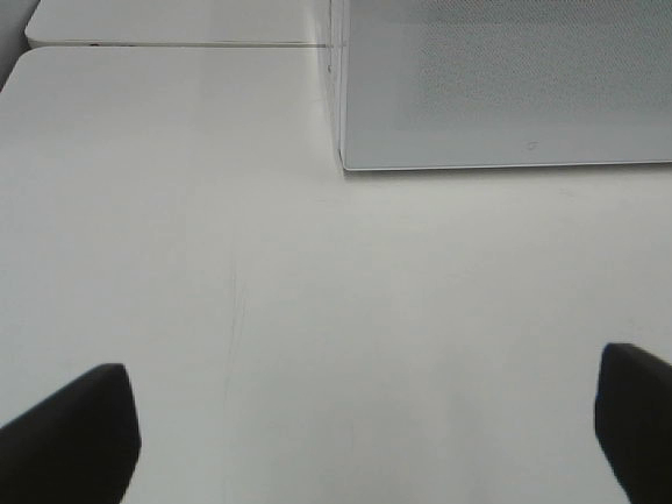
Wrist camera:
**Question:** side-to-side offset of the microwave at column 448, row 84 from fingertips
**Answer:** 7.0cm to the right

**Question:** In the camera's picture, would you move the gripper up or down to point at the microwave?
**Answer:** up

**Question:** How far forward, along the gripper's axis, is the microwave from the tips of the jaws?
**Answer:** approx. 38.7cm

